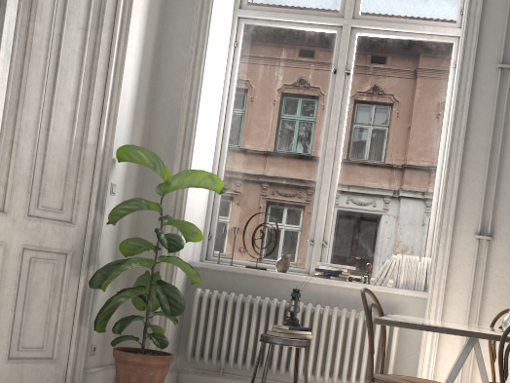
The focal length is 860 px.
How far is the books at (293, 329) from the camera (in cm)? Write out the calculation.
Opposite edges: (271, 328), (310, 328)
True size ≈ 26.3 cm
Size in pixels = 310 - 271 = 39 px
Distance from the camera = focal length · true size / size in pixels = 860 · 26.3 / 39 = 579.9 cm
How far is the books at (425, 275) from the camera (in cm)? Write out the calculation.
Opposite edges: (426, 256), (425, 291)
True size ≈ 24.6 cm
Size in pixels = √((426 - 425)² + (291 - 256)²) = 35 px
Distance from the camera = focal length · true size / size in pixels = 860 · 24.6 / 35 = 604.5 cm
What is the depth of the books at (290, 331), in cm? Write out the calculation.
Opposite edges: (270, 330), (311, 334)
True size ≈ 27.7 cm
Size in pixels = √((311 - 270)² + (334 - 330)²) = 41 px
Distance from the camera = focal length · true size / size in pixels = 860 · 27.7 / 41 = 581.0 cm
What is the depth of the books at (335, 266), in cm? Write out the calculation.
Opposite edges: (317, 267), (359, 269)
True size ≈ 31.0 cm
Size in pixels = √((359 - 317)² + (269 - 267)²) = 42 px
Distance from the camera = focal length · true size / size in pixels = 860 · 31.0 / 42 = 634.8 cm
